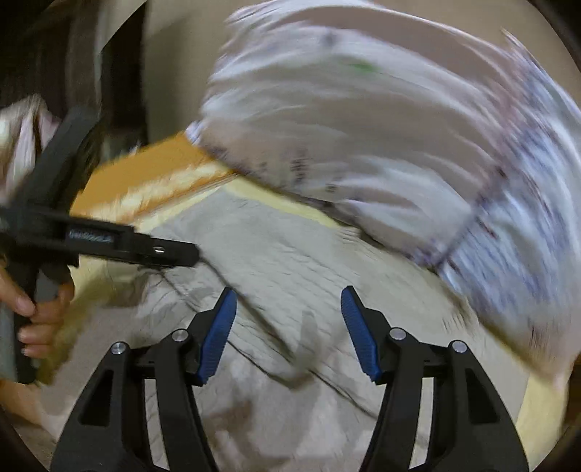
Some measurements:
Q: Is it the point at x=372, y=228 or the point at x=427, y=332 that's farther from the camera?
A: point at x=372, y=228
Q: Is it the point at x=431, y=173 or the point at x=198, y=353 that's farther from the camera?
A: point at x=431, y=173
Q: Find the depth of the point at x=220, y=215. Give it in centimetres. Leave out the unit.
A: 29.2
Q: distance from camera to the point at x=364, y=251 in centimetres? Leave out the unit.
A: 26.9
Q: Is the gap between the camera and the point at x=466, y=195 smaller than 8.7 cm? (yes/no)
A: No.
